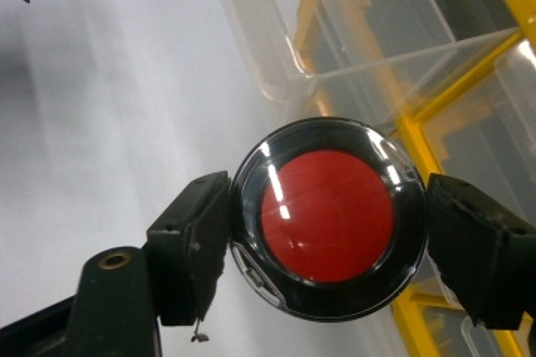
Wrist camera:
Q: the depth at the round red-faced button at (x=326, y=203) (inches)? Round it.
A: approximately 3 in
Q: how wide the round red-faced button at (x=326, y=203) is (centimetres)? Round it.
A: approximately 3 cm
